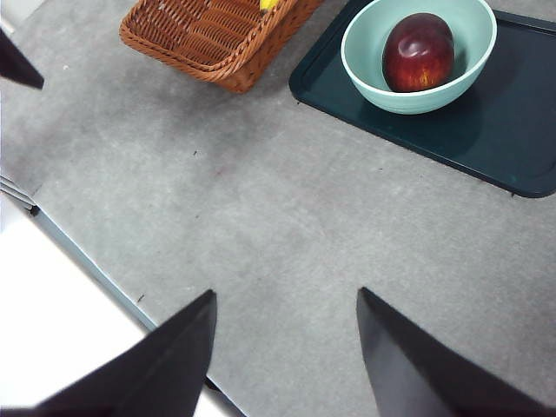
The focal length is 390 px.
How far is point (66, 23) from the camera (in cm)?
61.5
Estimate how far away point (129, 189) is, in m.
0.43
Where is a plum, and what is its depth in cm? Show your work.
Location: (419, 52)
Endpoints: (384, 52), (453, 52)
Size in pixels = 453 - 384 = 69 px
Physical size ≈ 5.5 cm
Distance from the camera = focal length × physical size / size in pixels = 390 × 5.5 / 69 = 31.1 cm
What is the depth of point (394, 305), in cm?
29.5
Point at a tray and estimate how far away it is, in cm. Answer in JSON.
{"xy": [504, 148], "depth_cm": 31.5}
